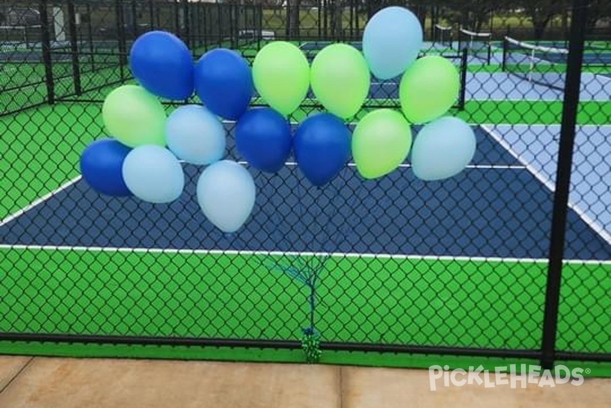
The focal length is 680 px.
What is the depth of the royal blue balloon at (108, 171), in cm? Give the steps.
Edge pixels: (107, 138), (107, 195)
Real size: about 27.0 cm
Size in the image = 195 - 138 = 57 px
Depth = focal length * real size / size in the image = 680 * 27.0 / 57 = 322.1 cm
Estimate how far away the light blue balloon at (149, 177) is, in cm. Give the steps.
Edge pixels: (122, 175), (184, 175)
Real size: about 28.4 cm
Size in the image = 184 - 122 = 62 px
Depth = focal length * real size / size in the image = 680 * 28.4 / 62 = 311.5 cm
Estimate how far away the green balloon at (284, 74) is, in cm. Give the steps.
Edge pixels: (283, 41), (283, 115)
Real size: about 32.9 cm
Size in the image = 115 - 41 = 74 px
Depth = focal length * real size / size in the image = 680 * 32.9 / 74 = 302.3 cm
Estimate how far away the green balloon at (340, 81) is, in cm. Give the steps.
Edge pixels: (342, 43), (342, 118)
Real size: about 33.2 cm
Size in the image = 118 - 43 = 75 px
Depth = focal length * real size / size in the image = 680 * 33.2 / 75 = 301.0 cm
